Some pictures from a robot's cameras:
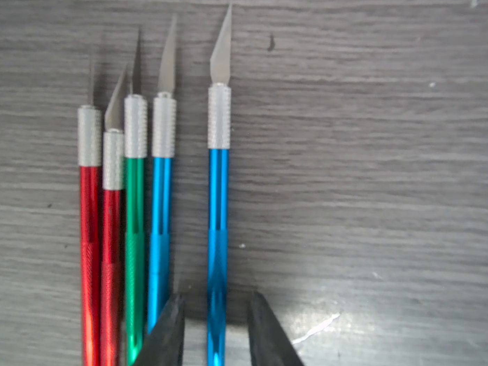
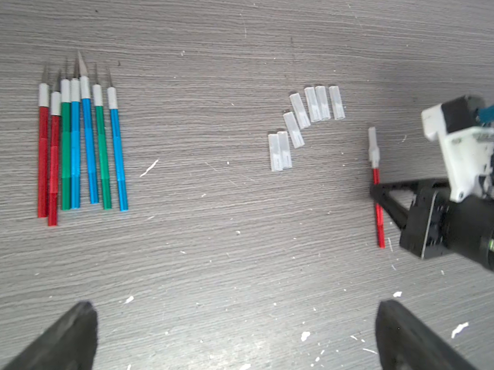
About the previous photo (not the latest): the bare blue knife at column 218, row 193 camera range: 3 in
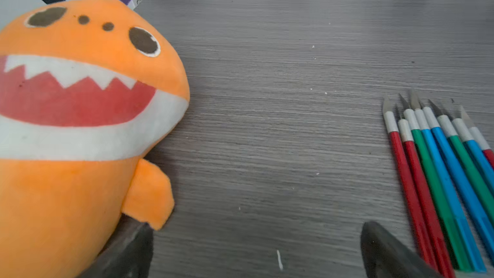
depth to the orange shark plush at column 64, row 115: 5 in
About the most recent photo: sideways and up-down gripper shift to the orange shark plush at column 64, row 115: Left by 4 in, up by 1 in
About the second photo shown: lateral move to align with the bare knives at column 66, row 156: Left by 6 in
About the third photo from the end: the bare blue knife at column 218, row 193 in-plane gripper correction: Right by 0 in, up by 2 in
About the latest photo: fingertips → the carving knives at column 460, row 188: 6 in
